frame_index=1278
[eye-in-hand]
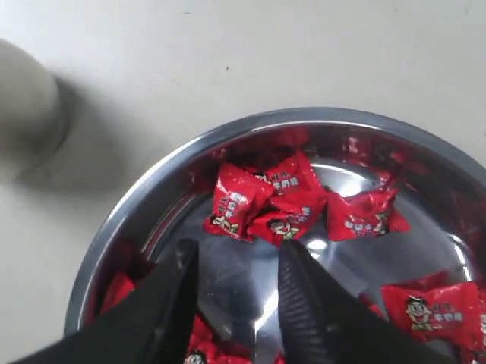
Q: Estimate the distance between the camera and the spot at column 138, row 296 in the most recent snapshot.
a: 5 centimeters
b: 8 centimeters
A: b: 8 centimeters
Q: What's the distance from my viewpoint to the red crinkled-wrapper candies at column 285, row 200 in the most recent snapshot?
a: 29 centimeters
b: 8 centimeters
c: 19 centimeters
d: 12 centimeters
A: c: 19 centimeters
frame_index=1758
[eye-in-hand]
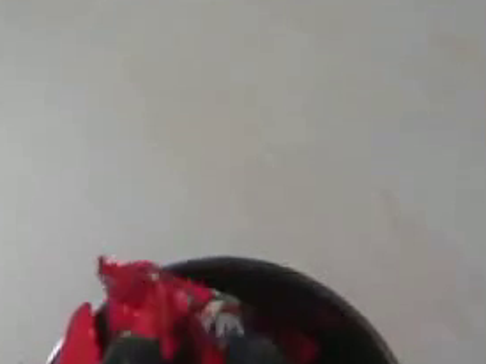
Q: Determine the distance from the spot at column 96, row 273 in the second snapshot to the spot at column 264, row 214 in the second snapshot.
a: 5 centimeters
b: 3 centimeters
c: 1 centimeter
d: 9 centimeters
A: a: 5 centimeters
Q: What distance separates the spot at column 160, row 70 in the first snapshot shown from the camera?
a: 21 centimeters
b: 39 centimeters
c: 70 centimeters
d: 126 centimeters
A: a: 21 centimeters
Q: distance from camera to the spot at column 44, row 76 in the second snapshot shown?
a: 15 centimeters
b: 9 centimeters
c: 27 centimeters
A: c: 27 centimeters
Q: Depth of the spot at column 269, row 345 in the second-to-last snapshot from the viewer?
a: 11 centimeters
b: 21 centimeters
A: b: 21 centimeters
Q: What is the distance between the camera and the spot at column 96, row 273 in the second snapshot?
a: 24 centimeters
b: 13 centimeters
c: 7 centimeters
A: a: 24 centimeters
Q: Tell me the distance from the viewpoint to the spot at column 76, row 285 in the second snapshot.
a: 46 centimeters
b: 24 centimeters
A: b: 24 centimeters
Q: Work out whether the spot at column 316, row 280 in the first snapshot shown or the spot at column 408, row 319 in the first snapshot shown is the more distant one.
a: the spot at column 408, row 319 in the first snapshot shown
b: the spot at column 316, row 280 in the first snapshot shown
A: a: the spot at column 408, row 319 in the first snapshot shown
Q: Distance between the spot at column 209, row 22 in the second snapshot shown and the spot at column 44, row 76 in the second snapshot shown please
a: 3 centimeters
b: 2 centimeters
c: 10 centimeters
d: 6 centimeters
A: d: 6 centimeters
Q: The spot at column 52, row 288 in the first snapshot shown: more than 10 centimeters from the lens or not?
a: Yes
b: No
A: a: Yes
